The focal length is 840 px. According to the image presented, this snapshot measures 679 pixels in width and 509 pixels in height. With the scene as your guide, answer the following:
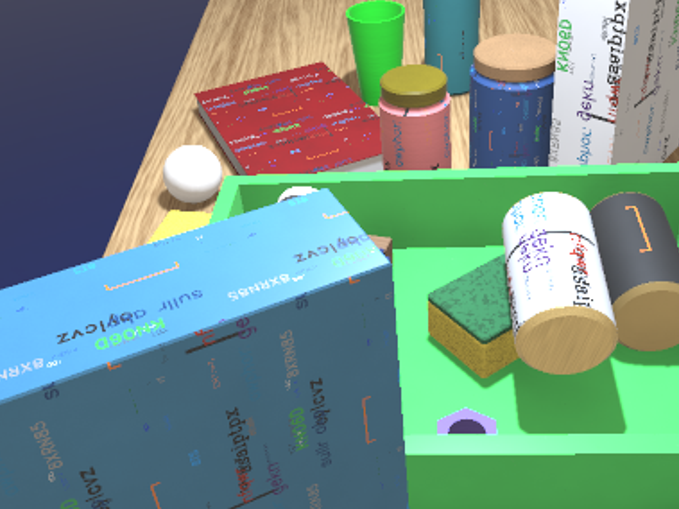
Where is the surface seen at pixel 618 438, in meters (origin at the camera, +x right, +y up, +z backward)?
(0.156, -0.102, -0.465)

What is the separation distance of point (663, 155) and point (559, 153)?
0.445 feet

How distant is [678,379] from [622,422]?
61mm

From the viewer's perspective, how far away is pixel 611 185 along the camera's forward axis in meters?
0.684

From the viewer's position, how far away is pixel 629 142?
0.736 m

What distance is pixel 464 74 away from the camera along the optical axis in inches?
37.53

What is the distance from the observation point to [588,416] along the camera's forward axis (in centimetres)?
57.1

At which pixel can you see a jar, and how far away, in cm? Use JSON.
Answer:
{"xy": [452, 18], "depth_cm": 91.1}

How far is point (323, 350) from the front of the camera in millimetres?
287

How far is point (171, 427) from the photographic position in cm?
27.7

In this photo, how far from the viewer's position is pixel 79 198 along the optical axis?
2043 mm

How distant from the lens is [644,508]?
19.03 inches

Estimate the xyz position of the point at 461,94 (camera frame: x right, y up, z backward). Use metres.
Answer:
(0.142, 0.187, -0.971)

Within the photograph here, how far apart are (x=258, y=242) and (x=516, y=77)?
48.5 centimetres

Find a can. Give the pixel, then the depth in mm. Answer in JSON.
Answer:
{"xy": [644, 273], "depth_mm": 585}
